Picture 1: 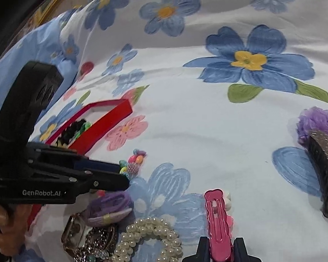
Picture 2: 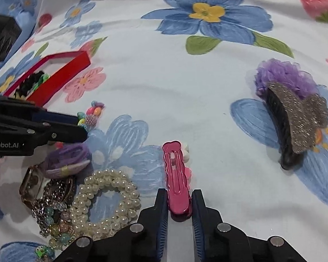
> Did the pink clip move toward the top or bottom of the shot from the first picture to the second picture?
top
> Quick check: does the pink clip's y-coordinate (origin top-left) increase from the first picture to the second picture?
no
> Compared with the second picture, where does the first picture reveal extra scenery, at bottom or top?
top
